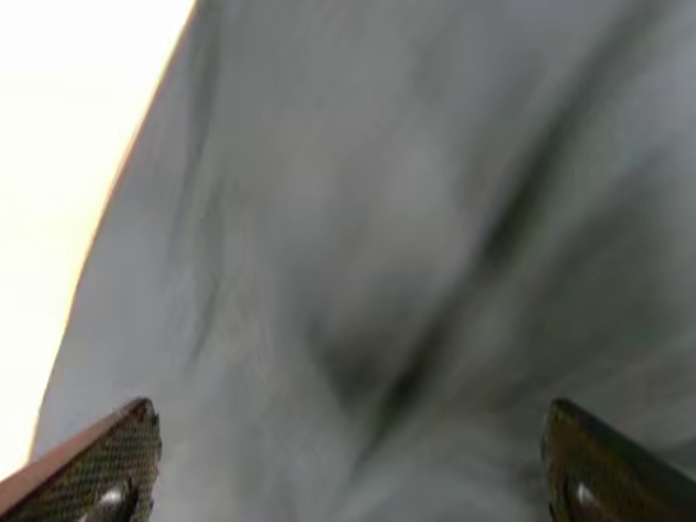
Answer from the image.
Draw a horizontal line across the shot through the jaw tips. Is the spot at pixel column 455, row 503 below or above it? below
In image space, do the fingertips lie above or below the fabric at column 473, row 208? below
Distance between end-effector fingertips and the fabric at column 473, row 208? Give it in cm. about 8.8 centimeters
